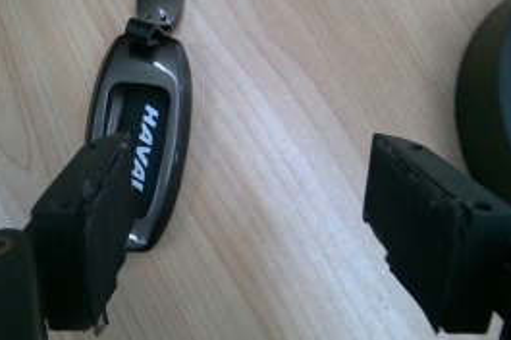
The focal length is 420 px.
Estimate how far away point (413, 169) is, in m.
0.083
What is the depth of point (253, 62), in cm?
19.0
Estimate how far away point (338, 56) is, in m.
0.192
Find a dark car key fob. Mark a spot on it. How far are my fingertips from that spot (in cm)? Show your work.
Where the fingertips would meet: pixel (246, 163), depth ≈ 11.2 cm
Dark car key fob: pixel (141, 97), depth ≈ 16.9 cm
Forward = object depth - fingertip depth = 16.9 - 11.2 = 5.7 cm
Right of the fingertips ≈ -3.8 cm
Down from the fingertips ≈ -2.3 cm
Straight-line distance = sqrt(forward^2 + right^2 + down^2) = sqrt(5.7^2 + (-3.8)^2 + (-2.3)^2) = 7.2 cm
